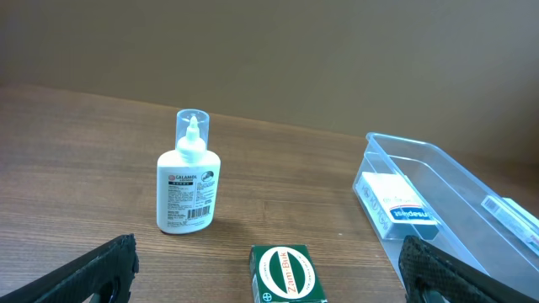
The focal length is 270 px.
For my lab report, what is the width of the bottle at pixel [189, 185]?

Approx. 0.060 meters

Let me know the depth of the container at pixel [472, 194].

Approx. 0.376 meters

What distance separates the container at pixel [472, 194] from the green box at pixel [288, 273]?

Approx. 0.292 meters

